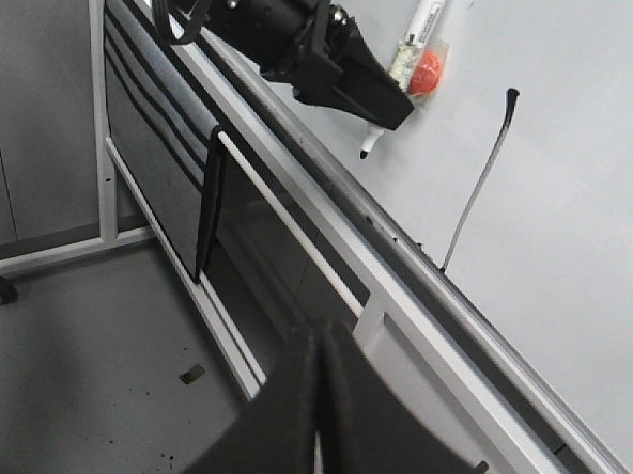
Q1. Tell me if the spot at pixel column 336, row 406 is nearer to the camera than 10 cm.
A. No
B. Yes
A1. B.

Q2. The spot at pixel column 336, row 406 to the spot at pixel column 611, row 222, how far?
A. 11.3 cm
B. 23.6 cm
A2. B.

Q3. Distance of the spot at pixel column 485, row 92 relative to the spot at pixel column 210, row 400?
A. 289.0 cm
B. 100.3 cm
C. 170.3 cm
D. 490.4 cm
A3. B.

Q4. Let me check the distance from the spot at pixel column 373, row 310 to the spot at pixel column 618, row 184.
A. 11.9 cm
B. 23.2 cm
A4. B.

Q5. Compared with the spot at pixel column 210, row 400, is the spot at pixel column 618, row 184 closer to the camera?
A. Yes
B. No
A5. A.

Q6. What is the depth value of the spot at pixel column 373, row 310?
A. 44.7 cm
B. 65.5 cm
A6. A.

